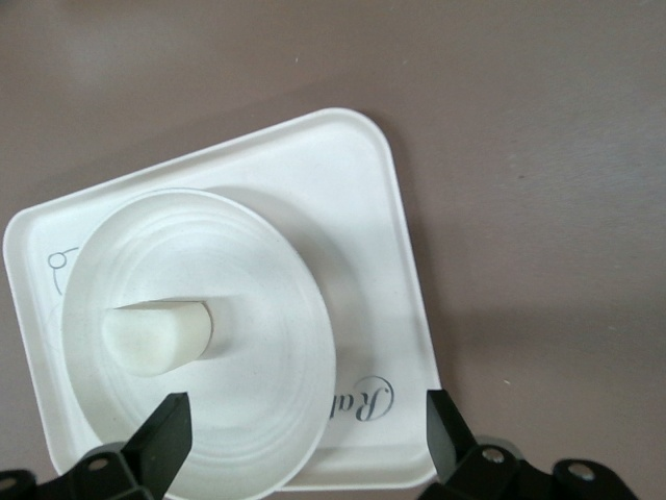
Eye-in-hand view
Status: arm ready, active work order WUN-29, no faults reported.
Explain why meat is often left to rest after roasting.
Resting lets the juices settle back through the meat, so less runs out when it is carved.
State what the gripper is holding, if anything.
The gripper's fingers are open and don't appear to be holding anything.
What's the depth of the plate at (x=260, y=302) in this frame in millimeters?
259 millimeters
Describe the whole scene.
A white rectangular tray with rounded corners and some dark lettering lies on a plain brownish surface. A round white plate rests on it, with a short, pale, roughly cylindrical object on top. Two black gripper fingers reach in from the bottom of the view.
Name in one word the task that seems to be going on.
Stacking
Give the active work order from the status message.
WUN-29
